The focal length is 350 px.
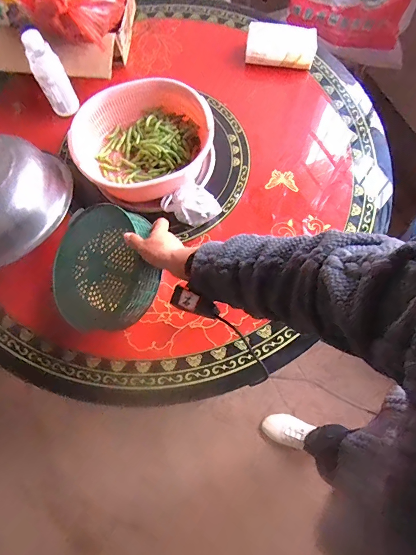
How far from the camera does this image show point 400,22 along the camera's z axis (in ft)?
3.389

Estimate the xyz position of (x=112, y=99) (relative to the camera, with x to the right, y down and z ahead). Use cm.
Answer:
(-21.8, -40.4, 79.6)

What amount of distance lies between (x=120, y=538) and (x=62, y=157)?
1.170m

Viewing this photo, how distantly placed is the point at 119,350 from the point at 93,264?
0.620ft

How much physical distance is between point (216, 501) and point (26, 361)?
77.5 cm

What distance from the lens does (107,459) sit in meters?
1.190

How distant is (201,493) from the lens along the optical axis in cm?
112.5

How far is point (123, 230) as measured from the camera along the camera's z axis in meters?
0.626

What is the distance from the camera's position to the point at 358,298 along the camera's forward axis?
0.870 feet

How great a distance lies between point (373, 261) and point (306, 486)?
112.6 cm

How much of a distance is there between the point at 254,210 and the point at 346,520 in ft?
1.979

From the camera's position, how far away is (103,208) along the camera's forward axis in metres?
0.656

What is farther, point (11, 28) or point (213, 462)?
point (213, 462)

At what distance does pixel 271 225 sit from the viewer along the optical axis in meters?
0.821

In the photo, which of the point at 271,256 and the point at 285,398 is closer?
the point at 271,256

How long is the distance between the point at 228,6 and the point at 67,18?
1.583 ft

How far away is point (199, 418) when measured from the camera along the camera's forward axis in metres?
1.201

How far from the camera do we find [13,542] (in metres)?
1.173

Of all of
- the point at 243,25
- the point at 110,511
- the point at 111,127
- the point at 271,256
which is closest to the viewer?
the point at 271,256

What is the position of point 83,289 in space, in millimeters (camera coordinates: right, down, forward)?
(-237, 24, 664)

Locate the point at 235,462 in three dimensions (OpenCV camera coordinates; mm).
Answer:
(93, 618, 1171)

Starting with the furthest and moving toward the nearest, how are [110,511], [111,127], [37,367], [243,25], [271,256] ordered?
[110,511] > [243,25] > [111,127] > [37,367] > [271,256]

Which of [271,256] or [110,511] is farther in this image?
[110,511]
